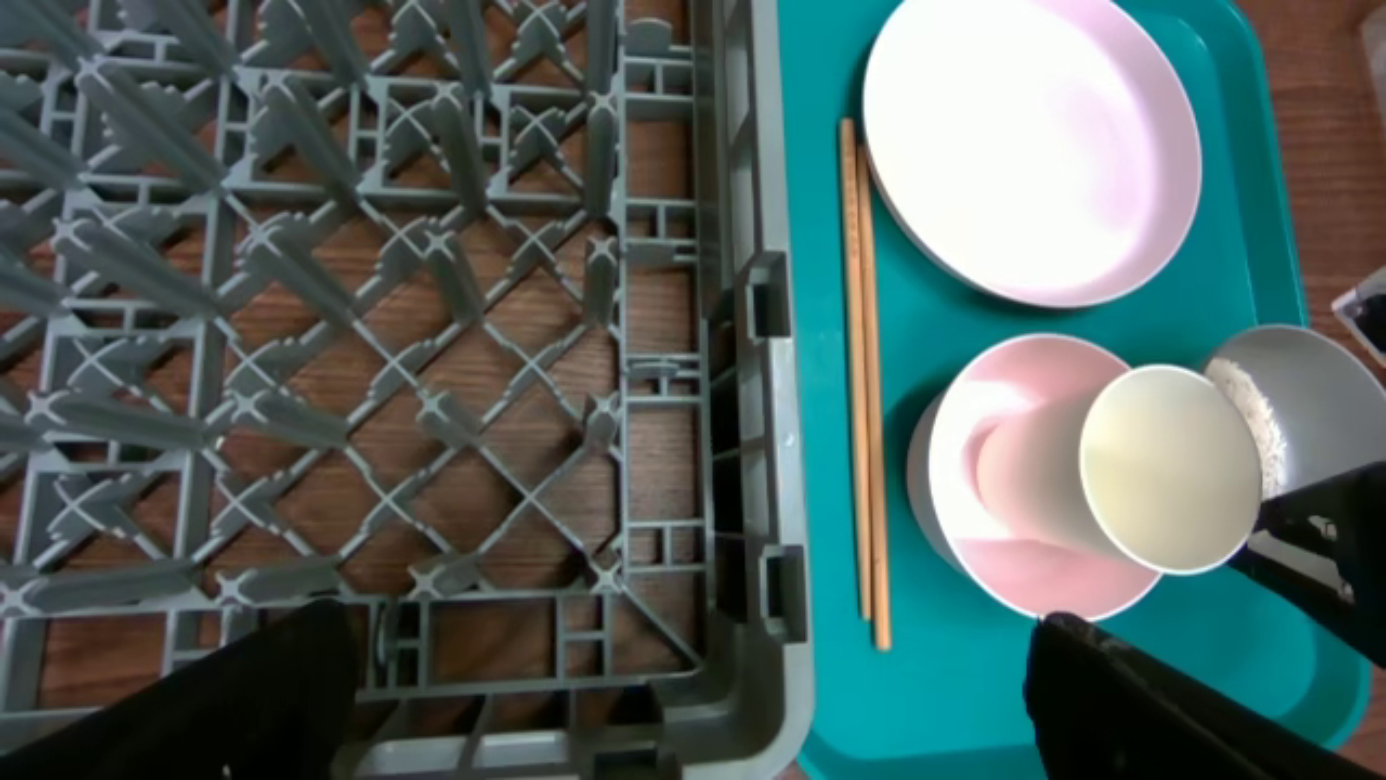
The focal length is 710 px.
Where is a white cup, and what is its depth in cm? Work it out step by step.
Position in the image: (1118, 473)
Endpoints: (1100, 554), (1147, 367)
Size in the image = sqrt((1147 - 1100)**2 + (554 - 367)**2) = 193 px
Actual size ~ 7.0 cm
Distance from the camera = focal length * actual size / size in the image = 710 * 7.0 / 193 = 25.8 cm
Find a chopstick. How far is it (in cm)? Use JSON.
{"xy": [850, 128], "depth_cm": 35.1}
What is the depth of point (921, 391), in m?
0.338
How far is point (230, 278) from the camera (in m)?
0.288
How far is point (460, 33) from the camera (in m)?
0.268
